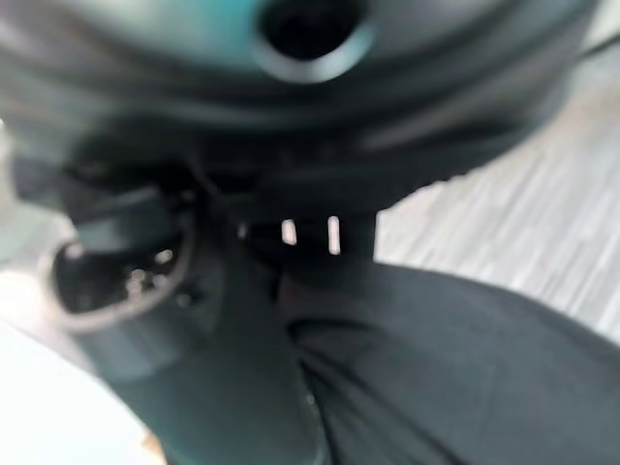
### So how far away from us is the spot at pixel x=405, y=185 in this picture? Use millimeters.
Close to 68 millimeters.

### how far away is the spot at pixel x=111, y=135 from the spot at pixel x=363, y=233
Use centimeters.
~8.3 centimeters

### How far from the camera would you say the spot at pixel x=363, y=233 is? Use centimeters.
Roughly 11.0 centimeters.

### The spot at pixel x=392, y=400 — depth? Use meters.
Somewhere near 0.100 meters.

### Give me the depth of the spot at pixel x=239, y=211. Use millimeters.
I'd say 66 millimeters.

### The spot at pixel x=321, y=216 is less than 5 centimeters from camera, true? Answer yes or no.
no

